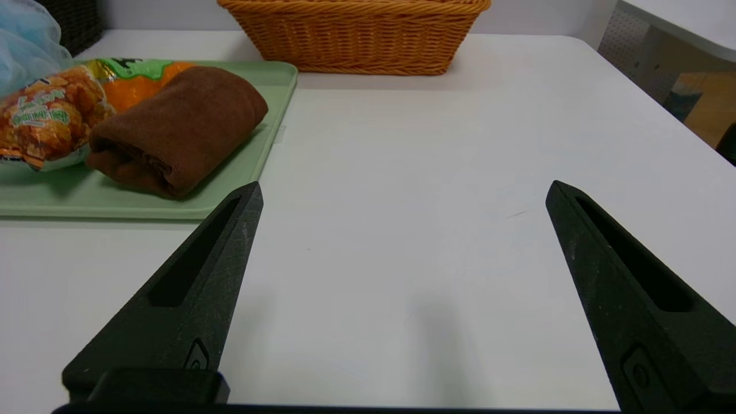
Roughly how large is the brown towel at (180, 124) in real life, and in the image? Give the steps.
True span ~ 12.3 cm
Edge pixels: (117, 181), (235, 75)
Span in pixels = sqrt((235 - 117)**2 + (181 - 75)**2) = 159 px
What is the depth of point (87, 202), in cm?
27.6
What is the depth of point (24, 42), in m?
0.34
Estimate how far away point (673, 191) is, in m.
0.29
